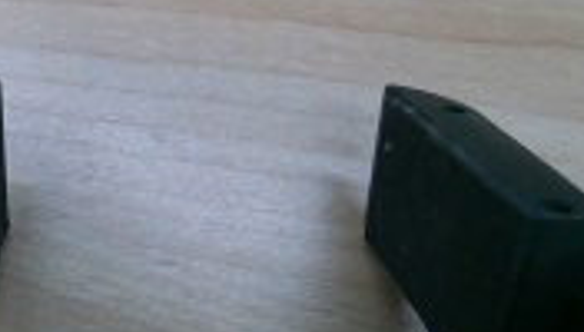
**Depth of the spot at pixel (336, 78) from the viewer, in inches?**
It's about 4.9 in away.

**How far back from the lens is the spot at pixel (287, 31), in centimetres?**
The spot at pixel (287, 31) sits about 12.7 cm away.

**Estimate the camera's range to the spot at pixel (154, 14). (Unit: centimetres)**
Approximately 12.3 cm.

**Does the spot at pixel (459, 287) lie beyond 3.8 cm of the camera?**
yes

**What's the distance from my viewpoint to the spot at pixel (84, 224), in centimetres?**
It's roughly 10.5 cm from the lens.

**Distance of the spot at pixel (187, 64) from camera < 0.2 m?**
yes

